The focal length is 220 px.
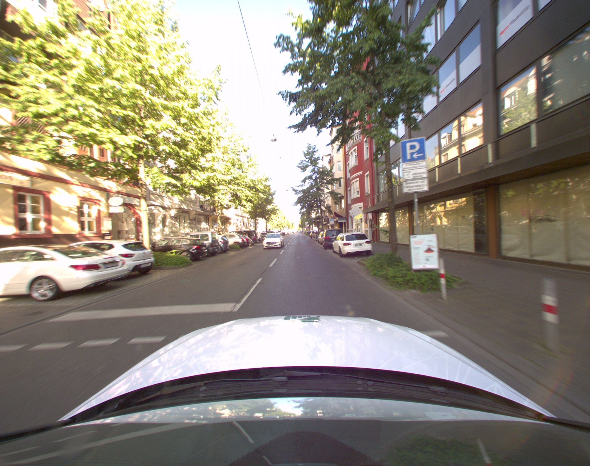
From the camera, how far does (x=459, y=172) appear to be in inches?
390

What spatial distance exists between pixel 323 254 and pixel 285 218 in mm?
65201

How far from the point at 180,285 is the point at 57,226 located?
10024mm

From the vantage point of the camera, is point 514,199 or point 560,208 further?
point 514,199

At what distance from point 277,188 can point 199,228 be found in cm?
1582

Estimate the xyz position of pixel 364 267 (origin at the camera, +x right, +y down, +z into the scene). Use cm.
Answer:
(241, 128, 813)

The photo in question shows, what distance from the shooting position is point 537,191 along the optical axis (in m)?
6.82

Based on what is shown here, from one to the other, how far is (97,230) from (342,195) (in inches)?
1130

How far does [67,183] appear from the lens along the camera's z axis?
11914 millimetres

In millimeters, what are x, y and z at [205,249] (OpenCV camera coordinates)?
(-5906, 1139, 13955)

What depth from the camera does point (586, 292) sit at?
4.25 meters

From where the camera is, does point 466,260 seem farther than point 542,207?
Yes

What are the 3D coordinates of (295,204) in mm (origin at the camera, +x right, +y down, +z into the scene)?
(-492, -3738, 30600)

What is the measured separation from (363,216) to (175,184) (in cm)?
1847

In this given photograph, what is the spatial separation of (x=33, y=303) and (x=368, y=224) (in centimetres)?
2244

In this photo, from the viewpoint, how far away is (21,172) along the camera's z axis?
32.7 ft

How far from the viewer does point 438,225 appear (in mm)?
11695

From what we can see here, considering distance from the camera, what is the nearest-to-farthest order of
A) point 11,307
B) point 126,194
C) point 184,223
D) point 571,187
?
point 11,307, point 571,187, point 126,194, point 184,223

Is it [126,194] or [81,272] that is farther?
[126,194]

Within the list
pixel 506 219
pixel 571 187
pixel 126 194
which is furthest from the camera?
pixel 126 194

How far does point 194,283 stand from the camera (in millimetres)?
7170

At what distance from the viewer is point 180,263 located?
35.8ft

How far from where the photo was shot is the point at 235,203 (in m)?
21.7
